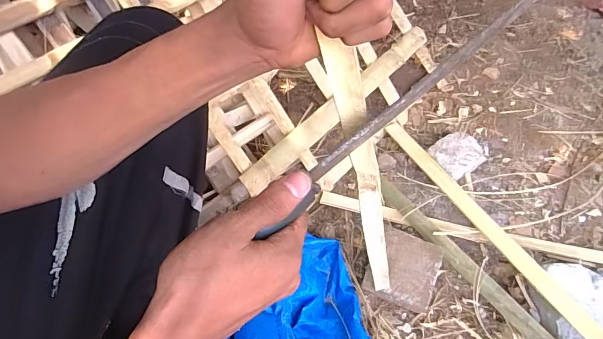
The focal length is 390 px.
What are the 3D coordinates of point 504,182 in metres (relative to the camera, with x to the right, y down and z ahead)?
(0.367, 0.024, 0.704)

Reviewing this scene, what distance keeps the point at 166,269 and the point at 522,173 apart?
26.79 inches

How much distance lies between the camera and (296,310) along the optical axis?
1.751ft

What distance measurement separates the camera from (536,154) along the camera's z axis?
0.731 m

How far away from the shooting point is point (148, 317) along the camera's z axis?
22.9 centimetres

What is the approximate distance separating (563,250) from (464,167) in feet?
0.658

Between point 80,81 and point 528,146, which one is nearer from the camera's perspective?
point 80,81

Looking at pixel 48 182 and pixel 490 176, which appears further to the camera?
pixel 490 176

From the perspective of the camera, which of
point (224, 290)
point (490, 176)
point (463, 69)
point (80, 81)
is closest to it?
point (224, 290)

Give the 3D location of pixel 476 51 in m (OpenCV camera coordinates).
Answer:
(0.387, -0.262, 0.864)

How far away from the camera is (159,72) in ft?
0.820

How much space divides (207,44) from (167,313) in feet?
0.535

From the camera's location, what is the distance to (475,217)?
2.106ft

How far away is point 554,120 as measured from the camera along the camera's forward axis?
76.7 cm

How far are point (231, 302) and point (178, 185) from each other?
214 mm

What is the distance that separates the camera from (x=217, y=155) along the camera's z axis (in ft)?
2.144

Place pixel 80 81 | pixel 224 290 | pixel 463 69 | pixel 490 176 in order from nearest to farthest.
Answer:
1. pixel 224 290
2. pixel 80 81
3. pixel 490 176
4. pixel 463 69

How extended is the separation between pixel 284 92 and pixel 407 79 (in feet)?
0.886

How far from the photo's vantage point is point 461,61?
2.789 feet

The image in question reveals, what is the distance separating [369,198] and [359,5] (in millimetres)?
213

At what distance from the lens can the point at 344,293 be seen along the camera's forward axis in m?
0.579

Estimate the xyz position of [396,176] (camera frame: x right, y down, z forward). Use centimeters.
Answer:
(17.4, 1.3, 71.3)

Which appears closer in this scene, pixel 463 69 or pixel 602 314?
pixel 602 314
